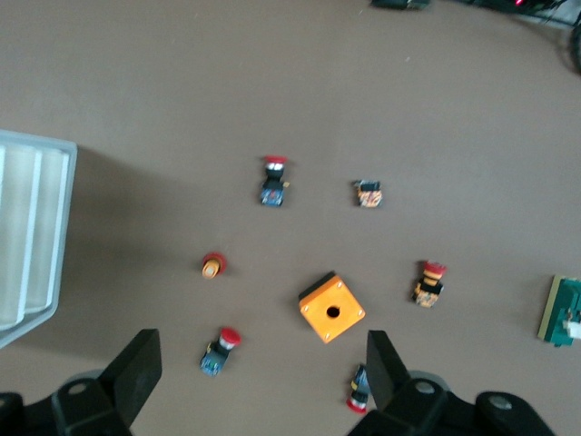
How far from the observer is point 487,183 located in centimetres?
60.5

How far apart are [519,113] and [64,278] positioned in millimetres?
817

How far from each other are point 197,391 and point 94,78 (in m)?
0.55

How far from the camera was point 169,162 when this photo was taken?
22.40 inches

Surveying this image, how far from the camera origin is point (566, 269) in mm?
634

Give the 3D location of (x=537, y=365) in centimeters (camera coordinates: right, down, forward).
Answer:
(46.1, 27.0, 65.6)

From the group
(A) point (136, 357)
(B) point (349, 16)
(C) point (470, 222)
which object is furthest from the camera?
(C) point (470, 222)

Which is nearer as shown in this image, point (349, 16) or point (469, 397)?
point (349, 16)

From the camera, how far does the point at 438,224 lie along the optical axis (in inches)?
23.98

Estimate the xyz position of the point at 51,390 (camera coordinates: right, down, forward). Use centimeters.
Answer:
(-42.1, 29.2, 60.7)

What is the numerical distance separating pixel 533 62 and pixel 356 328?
54.1 centimetres

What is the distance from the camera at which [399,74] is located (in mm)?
572

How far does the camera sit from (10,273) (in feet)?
1.60

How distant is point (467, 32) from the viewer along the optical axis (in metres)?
0.57

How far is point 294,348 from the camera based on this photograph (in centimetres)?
62.4

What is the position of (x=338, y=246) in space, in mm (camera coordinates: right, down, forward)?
(77, 42, 604)

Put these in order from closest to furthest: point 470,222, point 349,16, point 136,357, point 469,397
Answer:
point 136,357 < point 349,16 < point 470,222 < point 469,397

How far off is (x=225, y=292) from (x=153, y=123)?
0.30 m

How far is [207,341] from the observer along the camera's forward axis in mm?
612

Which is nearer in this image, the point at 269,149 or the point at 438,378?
the point at 269,149

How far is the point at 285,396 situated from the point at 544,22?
2.539 ft

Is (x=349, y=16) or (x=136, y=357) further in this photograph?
(x=349, y=16)

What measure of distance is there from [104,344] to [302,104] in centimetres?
52.9
